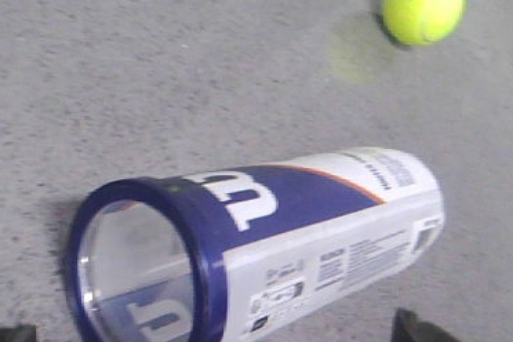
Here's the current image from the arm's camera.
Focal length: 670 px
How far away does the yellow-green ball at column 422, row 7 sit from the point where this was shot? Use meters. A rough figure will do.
0.57 meters
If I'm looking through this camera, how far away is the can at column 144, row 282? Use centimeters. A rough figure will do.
30 centimeters
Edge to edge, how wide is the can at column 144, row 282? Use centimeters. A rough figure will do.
7 centimeters
